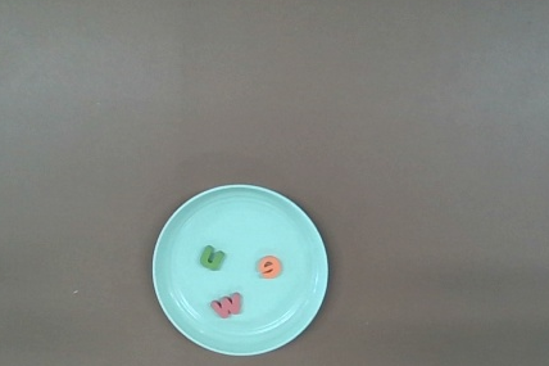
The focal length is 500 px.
Let's figure out how wide the pale mint-green round plate is. [cm] Digits only.
Answer: 19.8
